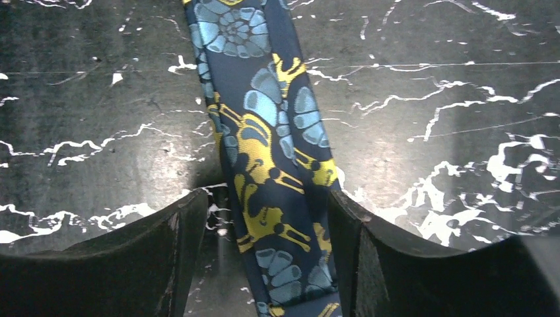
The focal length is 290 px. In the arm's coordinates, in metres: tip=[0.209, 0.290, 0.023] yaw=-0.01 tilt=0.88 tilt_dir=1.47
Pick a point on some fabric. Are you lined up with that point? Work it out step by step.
Fabric: at (279, 168)
Going straight down, the gripper lands at: (265, 195)
Offset right in the picture ~ 0.007 m
Offset up in the picture ~ 0.014 m
Picture right, in the arm's axes = (cos(yaw), sin(yaw)) = (cos(-0.01), sin(-0.01)) = (1.000, -0.010)
Picture up, in the arm's axes = (-sin(yaw), cos(yaw)) = (0.010, 1.000)
Move = offset right * picture right + offset up * picture up = 0.007 * (1.000, -0.010) + 0.014 * (0.010, 1.000) = (0.007, 0.014) m
Goal = tip + move = (0.209, 0.290) + (0.007, 0.014) = (0.216, 0.304) m
Distance to move = sqrt(0.007**2 + 0.014**2) = 0.016 m
Lined up (within 0.02 m)? 0.016 < 0.02, so yes
